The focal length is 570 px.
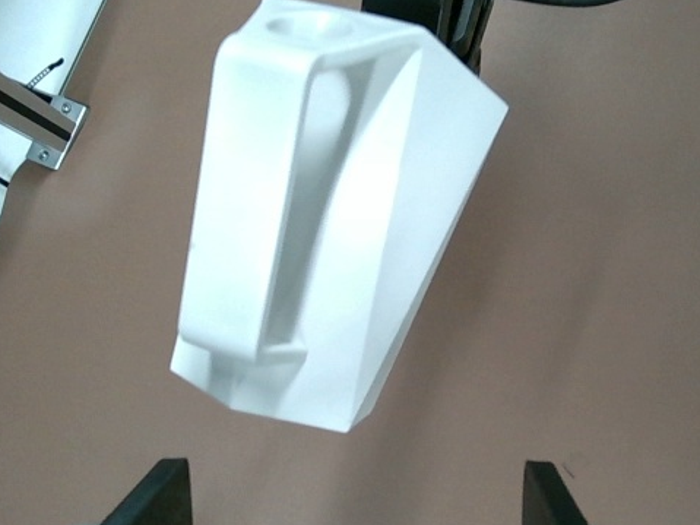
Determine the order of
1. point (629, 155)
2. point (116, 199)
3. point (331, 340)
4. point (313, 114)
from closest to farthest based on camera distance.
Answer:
1. point (313, 114)
2. point (331, 340)
3. point (629, 155)
4. point (116, 199)

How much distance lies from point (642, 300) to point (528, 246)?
135 mm

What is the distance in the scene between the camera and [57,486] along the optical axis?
620 millimetres

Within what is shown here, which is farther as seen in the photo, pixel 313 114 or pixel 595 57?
pixel 595 57

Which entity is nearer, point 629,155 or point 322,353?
point 322,353

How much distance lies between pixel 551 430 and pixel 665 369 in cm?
13.9

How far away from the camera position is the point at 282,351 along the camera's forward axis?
130 millimetres

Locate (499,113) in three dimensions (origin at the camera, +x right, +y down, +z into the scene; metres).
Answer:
(0.042, -0.041, 0.156)

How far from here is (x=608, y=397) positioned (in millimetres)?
576

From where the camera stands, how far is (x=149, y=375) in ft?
2.052

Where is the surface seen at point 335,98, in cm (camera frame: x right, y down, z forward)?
(-0.3, -3.3, 11.6)

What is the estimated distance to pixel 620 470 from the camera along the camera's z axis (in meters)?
0.566

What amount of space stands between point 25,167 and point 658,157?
2.313 feet

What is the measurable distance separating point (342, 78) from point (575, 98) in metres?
0.579

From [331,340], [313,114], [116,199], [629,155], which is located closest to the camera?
[313,114]

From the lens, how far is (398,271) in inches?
5.57

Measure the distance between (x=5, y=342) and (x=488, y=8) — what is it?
637 millimetres

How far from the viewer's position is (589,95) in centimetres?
61.5

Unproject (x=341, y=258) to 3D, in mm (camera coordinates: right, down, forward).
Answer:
(-2, -1, 134)

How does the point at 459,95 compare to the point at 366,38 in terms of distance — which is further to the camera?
the point at 459,95

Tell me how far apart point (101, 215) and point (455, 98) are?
591mm

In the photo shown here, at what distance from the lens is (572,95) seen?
2.023 feet

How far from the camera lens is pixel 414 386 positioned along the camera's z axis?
1.959ft
